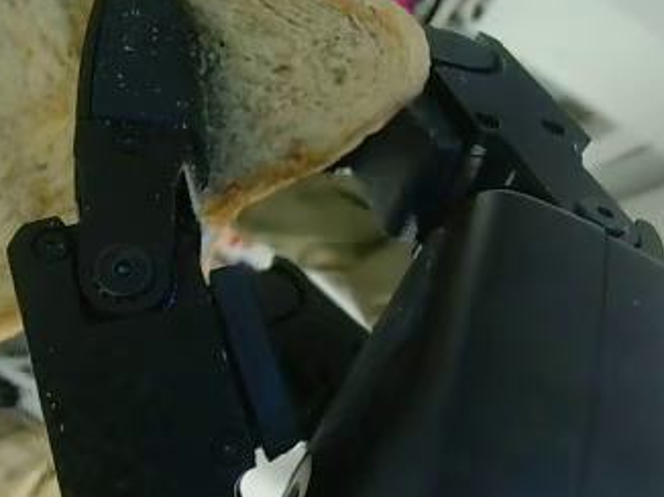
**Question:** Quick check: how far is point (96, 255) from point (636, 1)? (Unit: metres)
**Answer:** About 3.063 m.

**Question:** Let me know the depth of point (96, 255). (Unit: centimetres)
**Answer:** About 7.4 cm.

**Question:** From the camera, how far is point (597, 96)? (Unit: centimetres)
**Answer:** About 319.4 cm.

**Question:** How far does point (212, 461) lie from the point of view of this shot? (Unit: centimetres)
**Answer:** About 6.8 cm.

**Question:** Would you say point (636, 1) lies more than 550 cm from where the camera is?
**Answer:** No.

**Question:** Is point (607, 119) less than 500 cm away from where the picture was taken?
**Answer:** Yes.

